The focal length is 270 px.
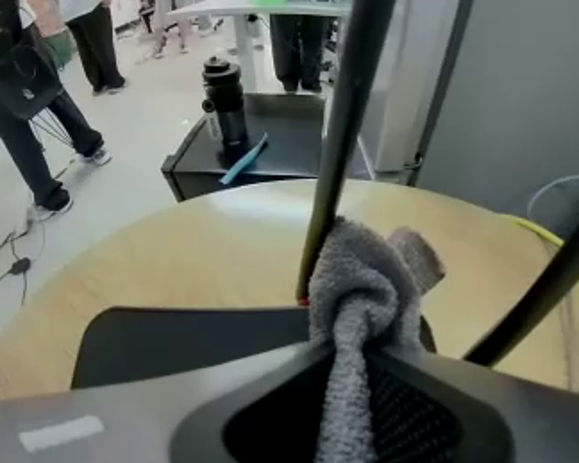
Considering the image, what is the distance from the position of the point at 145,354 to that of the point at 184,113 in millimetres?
2012

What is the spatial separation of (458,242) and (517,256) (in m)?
0.05

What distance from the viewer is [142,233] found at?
216 millimetres

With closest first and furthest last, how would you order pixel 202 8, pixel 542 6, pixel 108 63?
pixel 542 6, pixel 202 8, pixel 108 63

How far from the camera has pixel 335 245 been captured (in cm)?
11.0

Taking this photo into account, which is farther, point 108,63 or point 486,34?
point 108,63

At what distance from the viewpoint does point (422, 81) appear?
191 millimetres

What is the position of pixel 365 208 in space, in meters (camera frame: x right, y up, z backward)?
(0.061, 0.019, -0.210)

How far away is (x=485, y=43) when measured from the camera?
15.6 centimetres

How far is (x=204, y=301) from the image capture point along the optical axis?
0.577 ft

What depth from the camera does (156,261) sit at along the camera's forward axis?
0.20 m

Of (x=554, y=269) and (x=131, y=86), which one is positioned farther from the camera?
(x=131, y=86)

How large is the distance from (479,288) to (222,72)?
61.7 centimetres

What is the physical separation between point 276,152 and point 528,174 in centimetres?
53.8

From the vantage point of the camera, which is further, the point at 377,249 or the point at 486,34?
the point at 486,34

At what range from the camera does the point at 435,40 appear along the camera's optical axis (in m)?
0.16

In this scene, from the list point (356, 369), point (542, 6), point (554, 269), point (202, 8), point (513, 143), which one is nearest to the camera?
point (554, 269)

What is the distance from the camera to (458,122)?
22.1 centimetres

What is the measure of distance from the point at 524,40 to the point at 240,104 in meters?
0.58

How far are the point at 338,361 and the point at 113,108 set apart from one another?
264.6 cm

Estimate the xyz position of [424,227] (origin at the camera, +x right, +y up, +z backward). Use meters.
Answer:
(0.105, 0.002, -0.194)

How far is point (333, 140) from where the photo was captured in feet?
0.23

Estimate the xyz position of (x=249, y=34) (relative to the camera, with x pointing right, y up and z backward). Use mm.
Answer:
(-186, 765, -921)
